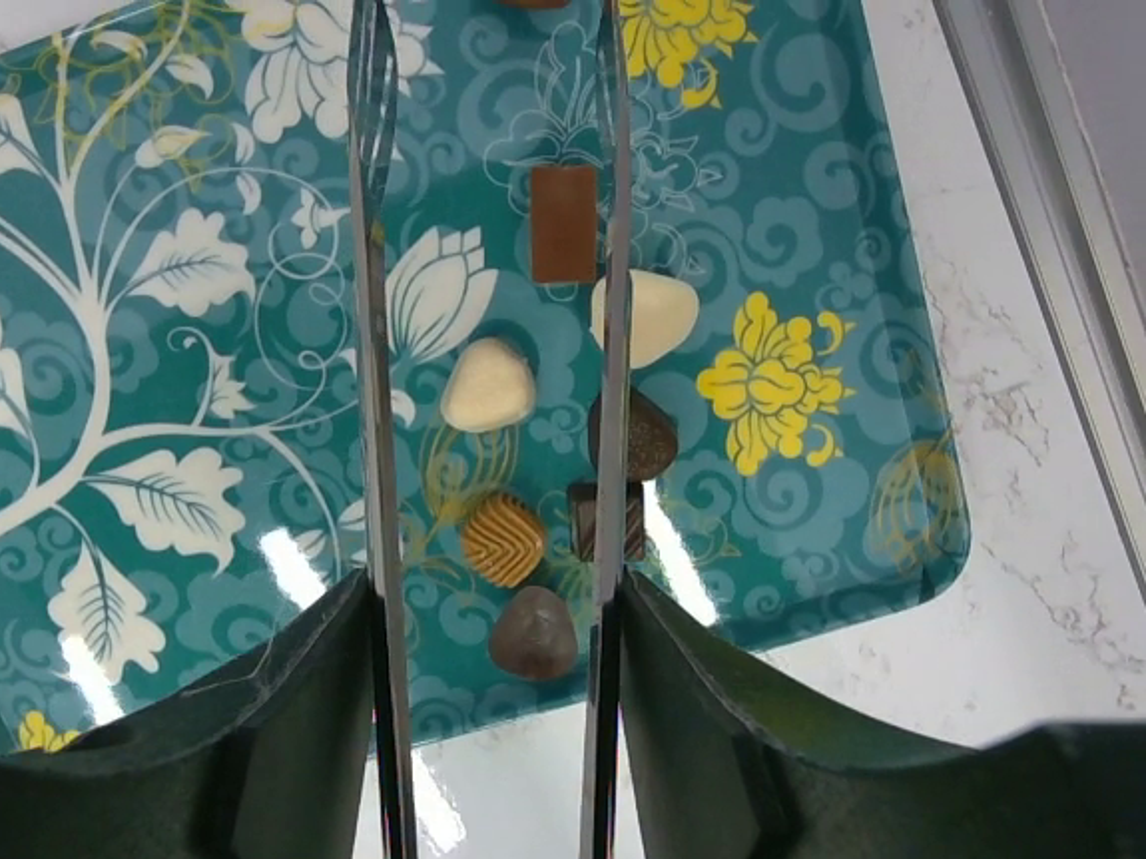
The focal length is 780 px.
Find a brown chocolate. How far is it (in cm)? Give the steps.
Location: (563, 190)
Edge pixels: (564, 166), (564, 282)
Span in pixels = 282 - 166 = 116 px
Physical span ≈ 3.5 cm
Distance = focal length * physical span / span in pixels = 780 * 3.5 / 116 = 23.5 cm
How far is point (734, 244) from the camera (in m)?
0.26
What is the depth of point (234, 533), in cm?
28.6
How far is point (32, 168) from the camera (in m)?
0.26
